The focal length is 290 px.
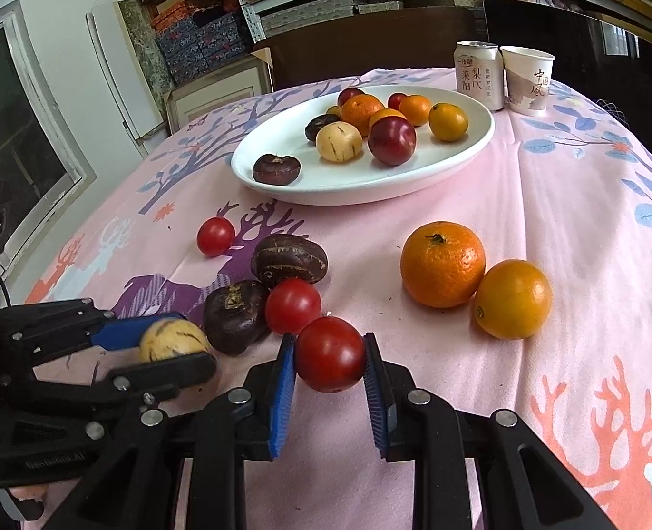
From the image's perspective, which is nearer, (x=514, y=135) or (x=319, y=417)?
(x=319, y=417)

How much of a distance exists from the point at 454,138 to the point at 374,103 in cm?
8.7

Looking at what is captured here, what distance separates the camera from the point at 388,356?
13.6cm

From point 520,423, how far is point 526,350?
0.223 ft

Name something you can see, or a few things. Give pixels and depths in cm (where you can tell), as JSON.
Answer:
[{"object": "paper cup", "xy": [528, 79], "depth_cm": 22.9}, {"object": "white plate", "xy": [423, 167]}, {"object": "drink can", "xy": [478, 74], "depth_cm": 25.9}, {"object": "red tomato", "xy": [331, 354], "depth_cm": 10.5}]

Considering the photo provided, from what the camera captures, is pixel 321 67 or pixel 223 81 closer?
pixel 321 67

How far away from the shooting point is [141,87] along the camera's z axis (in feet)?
3.557

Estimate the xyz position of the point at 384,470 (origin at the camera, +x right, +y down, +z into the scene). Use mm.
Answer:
(24, 85, 98)

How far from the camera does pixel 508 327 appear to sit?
0.107 metres

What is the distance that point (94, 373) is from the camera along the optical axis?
0.173 m

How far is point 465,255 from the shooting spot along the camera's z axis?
0.403 ft

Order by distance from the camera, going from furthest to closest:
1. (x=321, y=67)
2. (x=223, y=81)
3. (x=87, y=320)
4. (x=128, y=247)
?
(x=223, y=81)
(x=321, y=67)
(x=128, y=247)
(x=87, y=320)

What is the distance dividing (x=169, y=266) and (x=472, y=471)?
261 millimetres

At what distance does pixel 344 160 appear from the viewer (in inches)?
9.89

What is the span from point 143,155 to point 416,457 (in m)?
1.638

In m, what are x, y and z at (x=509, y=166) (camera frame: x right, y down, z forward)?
(0.157, -0.085, 0.207)

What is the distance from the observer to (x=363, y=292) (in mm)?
165

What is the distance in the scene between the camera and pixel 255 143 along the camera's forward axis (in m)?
0.300
